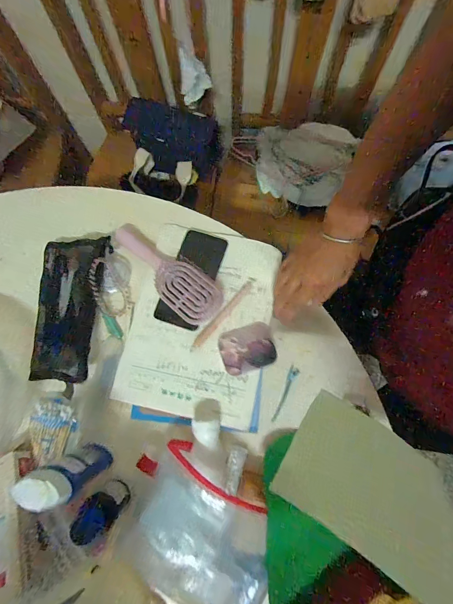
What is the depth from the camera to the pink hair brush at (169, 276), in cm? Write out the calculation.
Edges: (115, 233), (216, 313)
Real size parallel to the image plane: about 20.7 cm
Size in the image = sqrt((216 - 115)^2 + (313 - 233)^2) = 129 px
Focal length: about 300 px
Distance = focal length * real size / size in the image = 300 * 20.7 / 129 = 48.1 cm
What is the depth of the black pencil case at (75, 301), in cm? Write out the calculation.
Edges: (85, 237), (66, 383)
Real size parallel to the image plane: about 22.9 cm
Size in the image = sqrt((85 - 66)^2 + (383 - 237)^2) = 147 px
Distance = focal length * real size / size in the image = 300 * 22.9 / 147 = 46.7 cm
